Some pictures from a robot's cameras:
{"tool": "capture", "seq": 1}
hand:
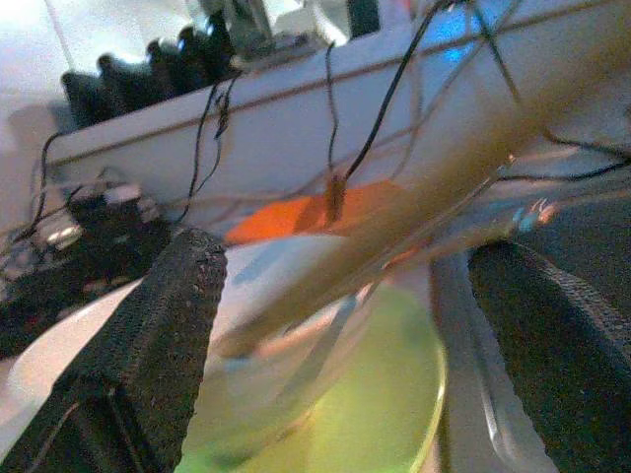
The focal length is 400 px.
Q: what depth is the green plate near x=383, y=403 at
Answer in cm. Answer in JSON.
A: {"answer_cm": 16.9}
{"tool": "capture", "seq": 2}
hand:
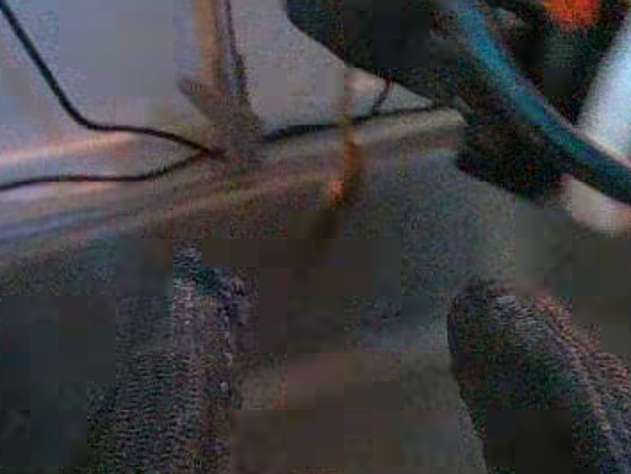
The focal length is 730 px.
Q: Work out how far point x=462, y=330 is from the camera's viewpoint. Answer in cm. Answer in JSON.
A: {"answer_cm": 9.8}
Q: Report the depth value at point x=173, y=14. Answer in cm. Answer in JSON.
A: {"answer_cm": 52.3}
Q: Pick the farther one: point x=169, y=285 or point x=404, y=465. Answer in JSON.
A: {"answer": "point x=404, y=465"}
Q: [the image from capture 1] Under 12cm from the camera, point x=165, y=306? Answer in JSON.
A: {"answer": true}
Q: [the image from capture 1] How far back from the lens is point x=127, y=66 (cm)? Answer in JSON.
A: {"answer_cm": 62.9}
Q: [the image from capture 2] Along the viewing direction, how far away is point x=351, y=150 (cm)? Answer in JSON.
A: {"answer_cm": 57.3}
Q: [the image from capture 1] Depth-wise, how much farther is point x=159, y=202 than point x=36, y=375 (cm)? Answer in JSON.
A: {"answer_cm": 46.5}
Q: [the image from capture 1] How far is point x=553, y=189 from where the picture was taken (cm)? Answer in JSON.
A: {"answer_cm": 45.0}
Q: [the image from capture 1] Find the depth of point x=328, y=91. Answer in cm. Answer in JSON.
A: {"answer_cm": 49.8}
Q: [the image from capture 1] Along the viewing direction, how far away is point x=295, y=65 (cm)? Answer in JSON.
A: {"answer_cm": 49.8}
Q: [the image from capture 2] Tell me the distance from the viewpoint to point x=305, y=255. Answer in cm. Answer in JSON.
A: {"answer_cm": 54.2}
